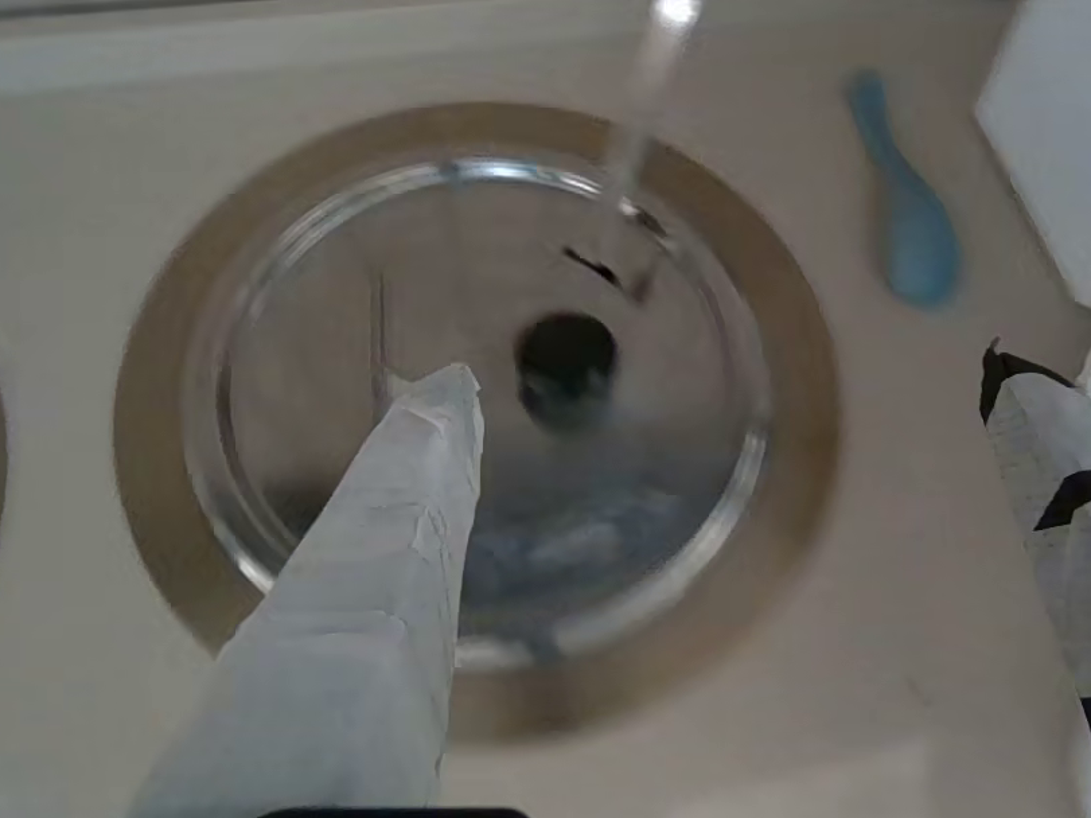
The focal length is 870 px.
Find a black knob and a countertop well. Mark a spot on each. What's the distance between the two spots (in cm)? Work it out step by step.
Black knob: pixel (565, 359), depth ≈ 38.1 cm
Countertop well: pixel (794, 474), depth ≈ 38.9 cm
Offset across the image ≈ 11.4 cm
Depth offset = 38.9 − 38.1 = 0.8 cm
Straight-line distance = √(offset across the image² + depth offset²) = √(11.4² + 0.8²) = 11.4 cm
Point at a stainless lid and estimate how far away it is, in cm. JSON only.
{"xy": [639, 474], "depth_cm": 38.3}
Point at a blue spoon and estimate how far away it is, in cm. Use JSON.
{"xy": [912, 224], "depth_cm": 43.7}
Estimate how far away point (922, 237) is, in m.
0.434
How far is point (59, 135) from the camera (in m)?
0.410
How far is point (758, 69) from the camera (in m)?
0.470
